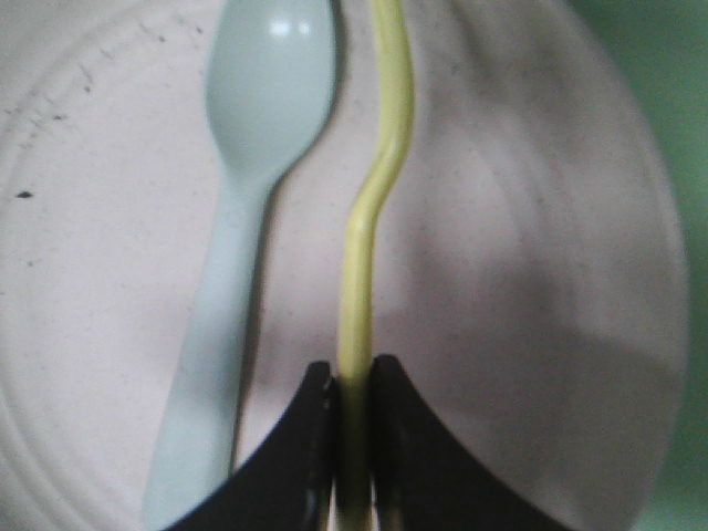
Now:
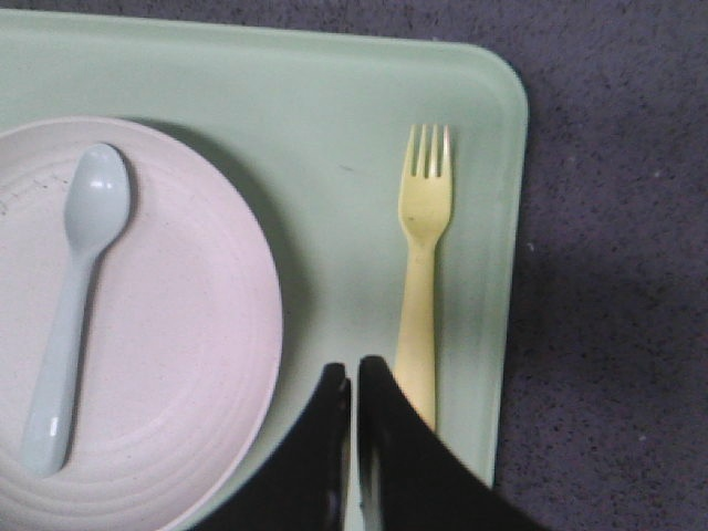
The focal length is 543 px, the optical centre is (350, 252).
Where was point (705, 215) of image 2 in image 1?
out of view
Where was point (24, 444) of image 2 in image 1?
[151, 505]
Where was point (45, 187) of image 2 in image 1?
[163, 40]
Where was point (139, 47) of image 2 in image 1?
out of view
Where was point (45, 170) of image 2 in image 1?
[163, 7]
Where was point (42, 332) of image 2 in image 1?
[170, 311]
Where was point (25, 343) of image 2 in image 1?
[142, 328]
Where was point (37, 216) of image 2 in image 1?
[149, 97]
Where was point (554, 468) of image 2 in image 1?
out of view
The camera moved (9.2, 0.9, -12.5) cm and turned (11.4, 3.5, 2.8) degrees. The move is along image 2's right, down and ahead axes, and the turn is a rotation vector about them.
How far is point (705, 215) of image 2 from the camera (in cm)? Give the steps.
Same point in image 1: out of view, so can't triangulate
Depth by eye: about 25.5 cm
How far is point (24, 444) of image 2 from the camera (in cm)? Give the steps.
Same point in image 1: (151, 505)
Lens distortion: small
Corrected for the turn = (151, 505) rotated by (-11.4, -3.5, -2.8) degrees = (101, 674)
Shift in y = 674 - 444 = 230 px
Pixels from centre = 674 - 252 = 422 px
Depth = (focal length * move down - pixels from centre * move ahead) / shift = (543 * 0.9 - 422 * (-12.5)) / 230 = (488.7 - (-5275)) / 230 = 5763.7 / 230 = 25.1 cm
